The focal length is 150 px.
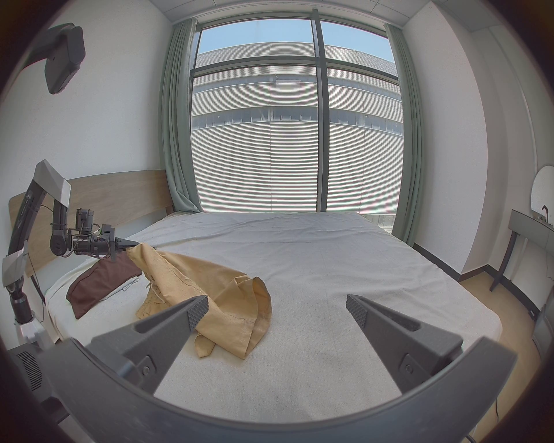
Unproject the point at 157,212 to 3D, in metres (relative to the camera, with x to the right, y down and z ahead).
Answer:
(-1.173, -0.089, 1.237)

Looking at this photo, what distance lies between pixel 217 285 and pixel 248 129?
4.747 ft

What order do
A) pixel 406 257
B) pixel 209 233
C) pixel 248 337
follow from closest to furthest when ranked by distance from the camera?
1. pixel 248 337
2. pixel 406 257
3. pixel 209 233

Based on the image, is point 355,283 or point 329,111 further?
point 329,111

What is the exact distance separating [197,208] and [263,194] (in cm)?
70.4

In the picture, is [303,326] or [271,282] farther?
[271,282]

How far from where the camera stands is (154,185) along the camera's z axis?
116.8 cm

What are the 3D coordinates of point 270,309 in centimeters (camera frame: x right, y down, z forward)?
(-1.5, 23.3, 36.4)

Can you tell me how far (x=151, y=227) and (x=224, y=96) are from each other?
56.83 inches

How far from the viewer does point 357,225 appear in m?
1.069

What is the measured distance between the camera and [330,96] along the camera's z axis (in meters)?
1.157

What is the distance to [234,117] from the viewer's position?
1.288m

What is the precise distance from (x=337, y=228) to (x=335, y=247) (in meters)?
0.301

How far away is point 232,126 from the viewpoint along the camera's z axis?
1314mm

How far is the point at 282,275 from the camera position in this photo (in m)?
0.541

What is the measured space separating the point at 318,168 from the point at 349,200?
18.39 inches

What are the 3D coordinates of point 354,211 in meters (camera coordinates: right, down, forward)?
(0.824, -0.114, 1.477)

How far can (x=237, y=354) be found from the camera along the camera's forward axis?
25.1 centimetres

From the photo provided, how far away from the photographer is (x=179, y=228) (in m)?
1.012

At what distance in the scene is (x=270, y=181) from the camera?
4.894 feet

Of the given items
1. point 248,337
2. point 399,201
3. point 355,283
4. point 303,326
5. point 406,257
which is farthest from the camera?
point 399,201

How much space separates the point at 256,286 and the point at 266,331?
0.392ft

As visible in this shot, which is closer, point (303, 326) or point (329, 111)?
point (303, 326)
